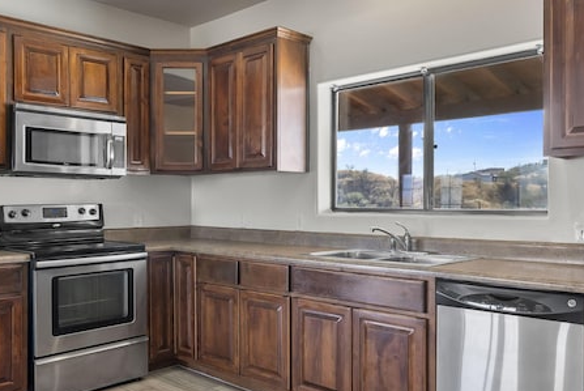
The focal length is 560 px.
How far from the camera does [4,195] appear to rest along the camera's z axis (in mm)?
3721

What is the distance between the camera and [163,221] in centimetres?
464

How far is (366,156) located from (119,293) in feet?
6.18

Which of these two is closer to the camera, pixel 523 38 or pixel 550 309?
pixel 550 309

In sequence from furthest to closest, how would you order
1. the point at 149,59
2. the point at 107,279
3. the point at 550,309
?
1. the point at 149,59
2. the point at 107,279
3. the point at 550,309

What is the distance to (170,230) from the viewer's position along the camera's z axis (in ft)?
15.3

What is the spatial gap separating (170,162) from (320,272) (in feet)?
5.66

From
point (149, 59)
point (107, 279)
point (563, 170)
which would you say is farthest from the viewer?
point (149, 59)

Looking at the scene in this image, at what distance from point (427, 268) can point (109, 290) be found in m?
2.08

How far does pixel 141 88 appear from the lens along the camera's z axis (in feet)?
13.7

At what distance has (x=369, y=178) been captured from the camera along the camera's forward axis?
3780 mm

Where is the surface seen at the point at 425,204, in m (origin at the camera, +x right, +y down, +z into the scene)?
(0.81, 0.06, 3.44)

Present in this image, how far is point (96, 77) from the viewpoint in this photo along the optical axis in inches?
153

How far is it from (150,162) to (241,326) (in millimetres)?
1487

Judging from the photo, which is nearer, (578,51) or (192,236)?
(578,51)

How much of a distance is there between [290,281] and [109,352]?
52.0 inches

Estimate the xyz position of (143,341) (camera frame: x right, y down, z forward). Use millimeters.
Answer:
(-1007, 989, 3738)

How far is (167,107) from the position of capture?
420 centimetres

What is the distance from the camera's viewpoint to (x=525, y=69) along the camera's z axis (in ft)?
10.1

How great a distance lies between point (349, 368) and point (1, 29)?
289 centimetres

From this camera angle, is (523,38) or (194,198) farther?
(194,198)

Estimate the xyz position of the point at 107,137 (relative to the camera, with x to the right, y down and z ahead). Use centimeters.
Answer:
(-128, -40, 384)

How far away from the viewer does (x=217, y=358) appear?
3.64 metres
